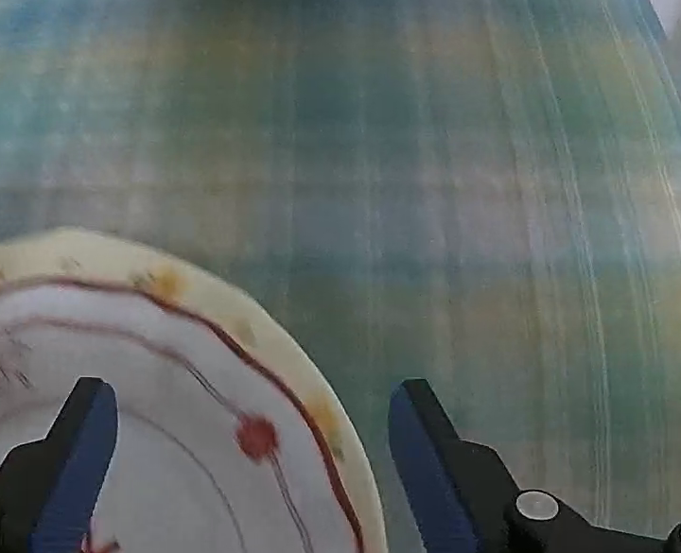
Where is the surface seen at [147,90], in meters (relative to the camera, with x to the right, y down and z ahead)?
(-0.087, -0.086, 0.247)

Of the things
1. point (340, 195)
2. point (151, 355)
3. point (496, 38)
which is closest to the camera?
point (151, 355)

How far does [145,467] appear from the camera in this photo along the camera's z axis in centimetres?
16.4

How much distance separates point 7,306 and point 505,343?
172 mm

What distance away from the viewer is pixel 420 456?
0.338 ft

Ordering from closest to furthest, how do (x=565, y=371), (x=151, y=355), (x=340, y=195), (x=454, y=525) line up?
(x=454, y=525) → (x=151, y=355) → (x=565, y=371) → (x=340, y=195)

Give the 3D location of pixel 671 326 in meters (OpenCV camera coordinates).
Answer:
(0.138, 0.022, 0.213)

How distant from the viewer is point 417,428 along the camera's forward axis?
10.6 centimetres

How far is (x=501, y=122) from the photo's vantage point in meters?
0.245

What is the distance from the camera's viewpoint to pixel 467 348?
0.209 metres

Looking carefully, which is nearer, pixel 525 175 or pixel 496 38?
pixel 525 175

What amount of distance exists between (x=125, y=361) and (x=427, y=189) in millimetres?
135

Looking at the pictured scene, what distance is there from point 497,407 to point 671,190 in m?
0.132

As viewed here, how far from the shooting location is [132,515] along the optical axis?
159mm

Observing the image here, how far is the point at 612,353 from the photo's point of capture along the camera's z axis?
0.209 m

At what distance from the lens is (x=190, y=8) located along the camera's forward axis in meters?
0.266

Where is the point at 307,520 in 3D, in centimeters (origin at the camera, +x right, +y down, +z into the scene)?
(-0.7, 6.1, 13.8)

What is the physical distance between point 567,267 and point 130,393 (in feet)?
0.550

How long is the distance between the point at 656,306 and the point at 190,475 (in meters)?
0.188

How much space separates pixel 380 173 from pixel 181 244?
8.5cm

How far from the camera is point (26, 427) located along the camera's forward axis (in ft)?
0.551

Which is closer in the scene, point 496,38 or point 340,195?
point 340,195

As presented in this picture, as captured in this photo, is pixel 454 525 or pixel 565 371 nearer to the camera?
pixel 454 525
